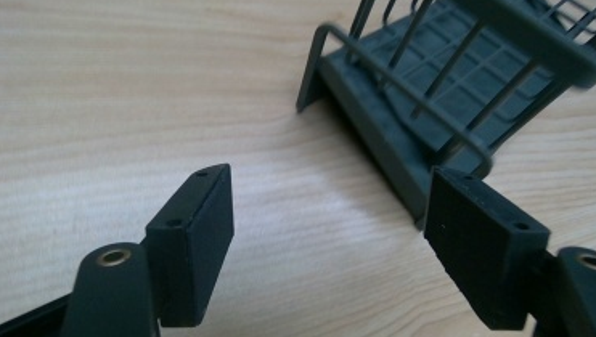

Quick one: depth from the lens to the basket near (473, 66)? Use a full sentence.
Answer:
The picture puts the basket near (473, 66) at a depth of 20.2 cm.
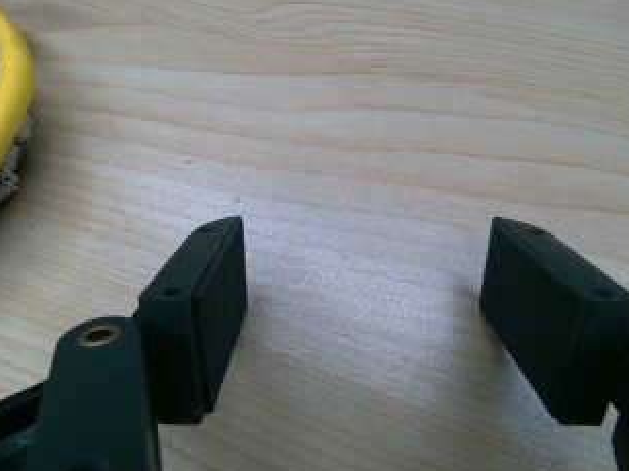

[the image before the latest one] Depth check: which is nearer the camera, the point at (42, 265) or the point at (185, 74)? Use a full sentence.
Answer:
In the comparison between the point at (42, 265) and the point at (185, 74), the closer to the camera is the point at (42, 265).
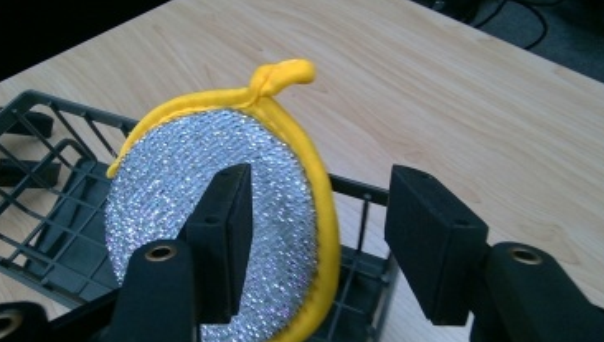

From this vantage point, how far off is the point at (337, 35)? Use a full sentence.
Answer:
Seen from the camera, the point at (337, 35) lies at a depth of 39.4 cm.
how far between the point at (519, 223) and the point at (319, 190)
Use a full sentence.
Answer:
The estimated distance from the point at (319, 190) to the point at (519, 223) is 18.5 cm.
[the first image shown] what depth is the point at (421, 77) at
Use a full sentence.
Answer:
The camera sees the point at (421, 77) at a depth of 19.1 cm.
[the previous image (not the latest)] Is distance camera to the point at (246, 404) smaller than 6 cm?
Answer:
No
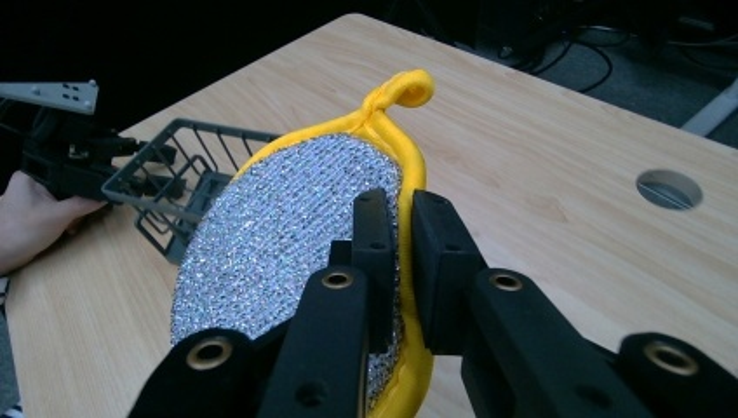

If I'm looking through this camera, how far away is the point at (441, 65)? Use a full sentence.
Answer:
From where the picture was taken, the point at (441, 65) is about 51.4 cm away.
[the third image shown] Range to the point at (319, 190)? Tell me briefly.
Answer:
The point at (319, 190) is at a depth of 13.1 cm.
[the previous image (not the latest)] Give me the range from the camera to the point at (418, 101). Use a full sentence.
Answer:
The z-distance from the camera to the point at (418, 101) is 32.4 cm.
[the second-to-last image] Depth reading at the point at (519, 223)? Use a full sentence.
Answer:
The distance from the camera to the point at (519, 223) is 24.7 cm.
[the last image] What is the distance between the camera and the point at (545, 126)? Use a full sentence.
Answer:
Looking through the camera, the point at (545, 126) is about 40.8 cm away.
